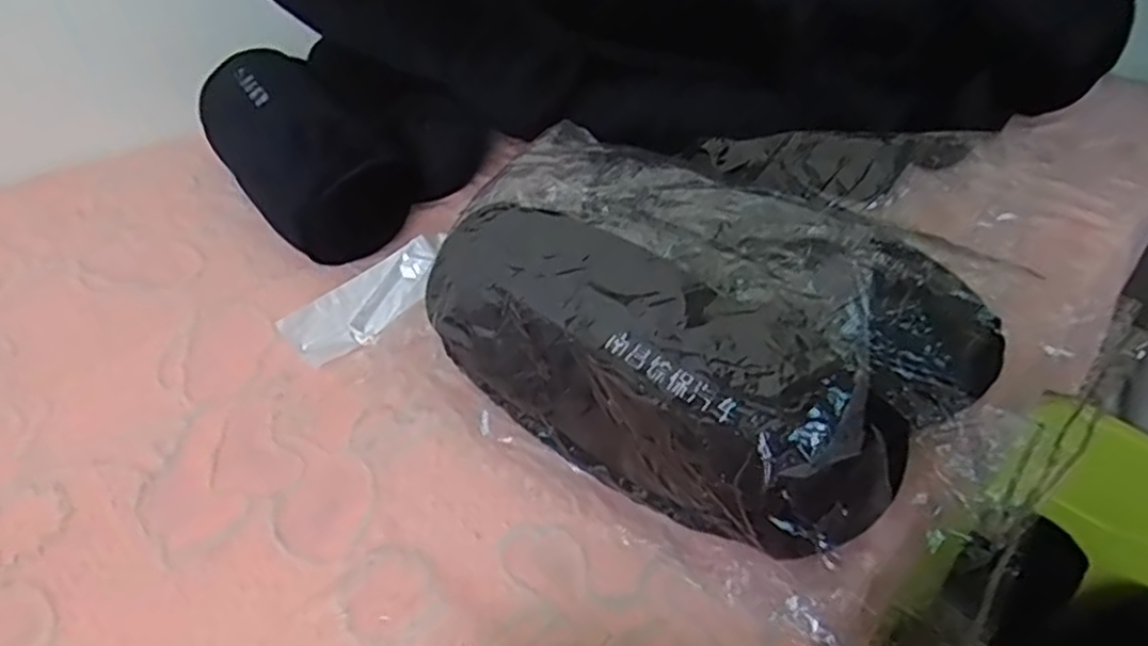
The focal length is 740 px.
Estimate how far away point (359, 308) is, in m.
0.557
